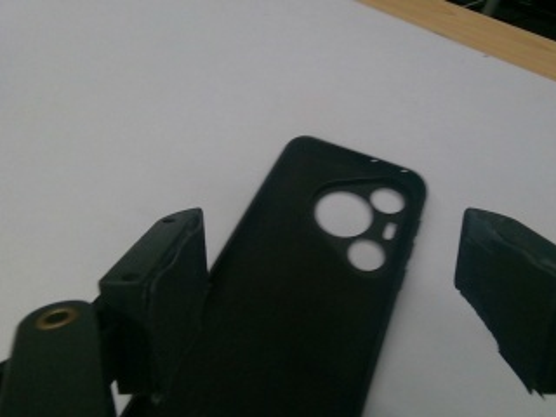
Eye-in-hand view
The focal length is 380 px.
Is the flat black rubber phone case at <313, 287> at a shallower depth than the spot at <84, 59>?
yes
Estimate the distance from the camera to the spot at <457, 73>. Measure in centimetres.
26.2
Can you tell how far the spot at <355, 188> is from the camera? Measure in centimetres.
20.2
